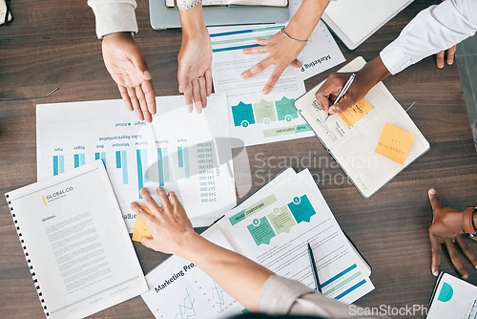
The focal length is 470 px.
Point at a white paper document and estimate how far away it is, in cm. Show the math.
Position in the image: (145, 150)
Endpoints: (36, 129), (233, 169)
Apparent size = sqrt((233 - 36)**2 + (169 - 129)**2) = 201 px
Real size ~ 43.7 cm
Distance = focal length * real size / apparent size = 470 * 43.7 / 201 = 102.2 cm
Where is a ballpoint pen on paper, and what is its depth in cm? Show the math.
Position in the image: (314, 268)
Endpoints: (308, 243), (320, 291)
Apparent size = sqrt((320 - 308)**2 + (291 - 243)**2) = 49 px
Real size ~ 10.5 cm
Distance = focal length * real size / apparent size = 470 * 10.5 / 49 = 100.7 cm
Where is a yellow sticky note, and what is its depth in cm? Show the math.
Position in the image: (394, 143)
Endpoints: (386, 123), (403, 164)
Apparent size = sqrt((403 - 386)**2 + (164 - 123)**2) = 44 px
Real size ~ 9.9 cm
Distance = focal length * real size / apparent size = 470 * 9.9 / 44 = 105.8 cm
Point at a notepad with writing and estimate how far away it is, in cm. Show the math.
Position in the image: (366, 136)
Endpoints: (307, 92), (407, 165)
Apparent size = sqrt((407 - 307)**2 + (165 - 92)**2) = 124 px
Real size ~ 27.8 cm
Distance = focal length * real size / apparent size = 470 * 27.8 / 124 = 105.4 cm
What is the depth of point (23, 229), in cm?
98.0
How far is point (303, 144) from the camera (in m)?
1.05
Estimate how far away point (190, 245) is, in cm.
93.4
